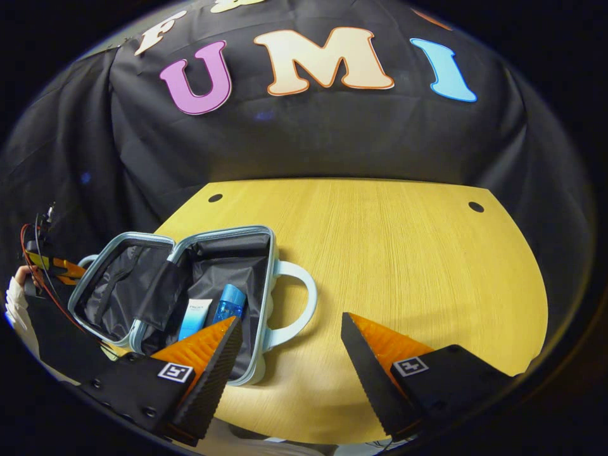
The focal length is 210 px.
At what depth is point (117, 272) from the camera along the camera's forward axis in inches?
13.07

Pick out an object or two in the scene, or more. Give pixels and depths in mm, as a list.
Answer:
- table (403,253): 382 mm
- blue bottle (230,303): 304 mm
- white tube (195,317): 294 mm
- suitcase (181,284): 335 mm

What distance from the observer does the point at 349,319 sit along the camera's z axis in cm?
13.6

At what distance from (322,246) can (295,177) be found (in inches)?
14.12

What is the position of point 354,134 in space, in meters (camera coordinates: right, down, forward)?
(0.153, -0.312, 0.533)

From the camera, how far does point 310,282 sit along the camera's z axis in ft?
0.978

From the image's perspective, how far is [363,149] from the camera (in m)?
0.563

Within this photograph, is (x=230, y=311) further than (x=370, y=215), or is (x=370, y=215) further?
(x=370, y=215)

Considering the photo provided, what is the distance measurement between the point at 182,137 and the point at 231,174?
0.269 m

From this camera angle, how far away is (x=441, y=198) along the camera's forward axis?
20.05 inches

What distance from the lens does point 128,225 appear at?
2.451ft

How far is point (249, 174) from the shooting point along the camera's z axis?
69.5 centimetres

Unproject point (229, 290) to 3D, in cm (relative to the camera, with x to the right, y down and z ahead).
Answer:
(-12.8, 12.2, 32.2)

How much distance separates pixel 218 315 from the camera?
0.290 metres

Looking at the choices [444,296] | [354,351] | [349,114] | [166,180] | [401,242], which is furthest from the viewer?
[166,180]

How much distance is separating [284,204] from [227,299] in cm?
35.4

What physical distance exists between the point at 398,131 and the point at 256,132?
434 mm

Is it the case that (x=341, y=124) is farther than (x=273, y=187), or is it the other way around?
(x=273, y=187)
